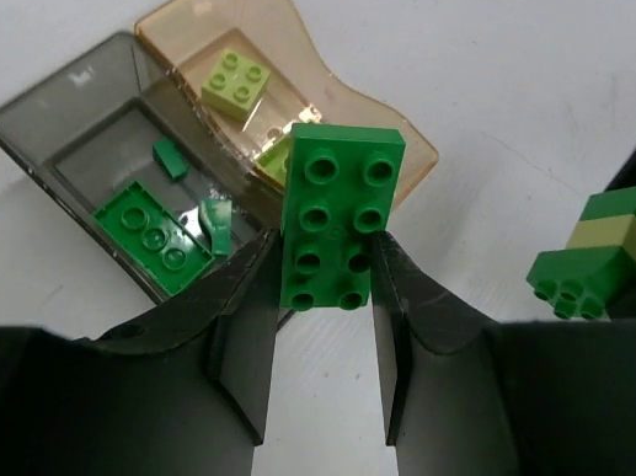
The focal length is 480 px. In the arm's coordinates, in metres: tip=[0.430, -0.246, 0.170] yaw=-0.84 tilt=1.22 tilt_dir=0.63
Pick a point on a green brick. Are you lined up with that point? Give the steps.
Green brick: at (343, 171)
Going straight down, the gripper lands at: (324, 240)
Error right in the picture ≈ -0.001 m
Error up in the picture ≈ 0.014 m
Picture right, in the arm's axes = (cos(yaw), sin(yaw)) = (cos(-0.84), sin(-0.84)) = (0.667, -0.745)
Picture up, in the arm's axes = (-sin(yaw), cos(yaw)) = (0.745, 0.667)
Move = error right · picture right + error up · picture up = -0.001 · (0.667, -0.745) + 0.014 · (0.745, 0.667) = (0.010, 0.010) m
Goal = tip + move = (0.430, -0.246) + (0.010, 0.010) = (0.440, -0.236) m
Length of the move = √(0.010² + 0.010²) = 0.014 m
Lined up (within 0.02 m)? 0.014 < 0.02, so yes
